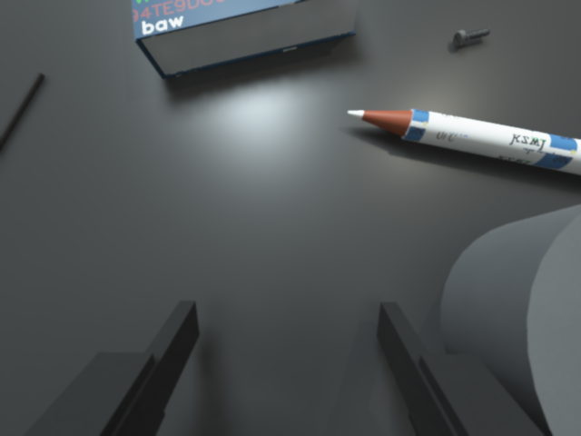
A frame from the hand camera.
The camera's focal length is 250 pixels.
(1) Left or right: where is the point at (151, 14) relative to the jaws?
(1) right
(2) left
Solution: 2
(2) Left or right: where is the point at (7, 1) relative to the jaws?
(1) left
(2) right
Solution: 1
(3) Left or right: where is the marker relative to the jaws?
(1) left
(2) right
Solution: 2
